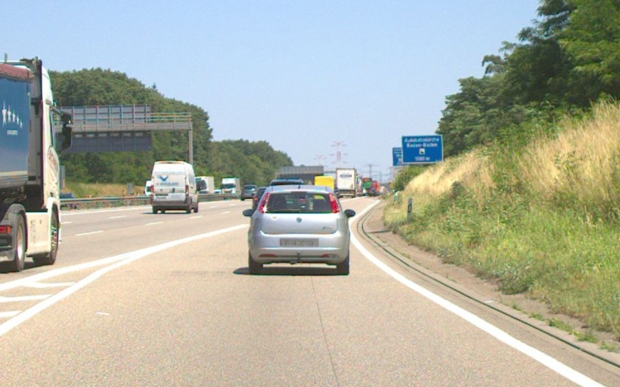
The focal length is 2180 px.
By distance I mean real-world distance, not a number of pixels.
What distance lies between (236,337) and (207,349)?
121cm

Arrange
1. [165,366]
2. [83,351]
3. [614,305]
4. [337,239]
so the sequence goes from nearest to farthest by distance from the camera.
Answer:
1. [165,366]
2. [83,351]
3. [614,305]
4. [337,239]

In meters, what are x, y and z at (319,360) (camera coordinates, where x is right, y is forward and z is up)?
(0.07, 17.37, -1.33)

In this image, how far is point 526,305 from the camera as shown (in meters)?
24.4

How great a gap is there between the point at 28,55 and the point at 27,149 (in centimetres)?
151

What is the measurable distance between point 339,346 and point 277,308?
4.88 metres

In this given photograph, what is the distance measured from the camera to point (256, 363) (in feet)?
55.4

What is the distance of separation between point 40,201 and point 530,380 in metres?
21.7

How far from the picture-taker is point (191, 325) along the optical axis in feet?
67.7

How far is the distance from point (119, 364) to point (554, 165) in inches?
1139

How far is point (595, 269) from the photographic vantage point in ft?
88.1

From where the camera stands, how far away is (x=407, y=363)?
55.5ft

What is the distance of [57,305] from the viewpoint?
23.6m

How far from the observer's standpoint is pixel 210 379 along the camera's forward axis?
15.7 meters

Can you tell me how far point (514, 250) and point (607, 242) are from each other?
621 centimetres

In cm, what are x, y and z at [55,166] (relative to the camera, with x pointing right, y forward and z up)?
(-450, 3863, 48)

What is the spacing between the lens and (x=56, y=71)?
128 feet

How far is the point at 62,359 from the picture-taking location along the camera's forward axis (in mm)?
17353

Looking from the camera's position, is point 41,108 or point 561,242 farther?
point 41,108

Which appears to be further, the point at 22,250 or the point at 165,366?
the point at 22,250

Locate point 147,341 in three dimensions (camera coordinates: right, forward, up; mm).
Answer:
(-1399, 18823, -1272)

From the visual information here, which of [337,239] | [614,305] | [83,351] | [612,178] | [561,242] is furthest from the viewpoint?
[612,178]

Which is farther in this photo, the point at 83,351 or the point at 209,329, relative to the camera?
the point at 209,329
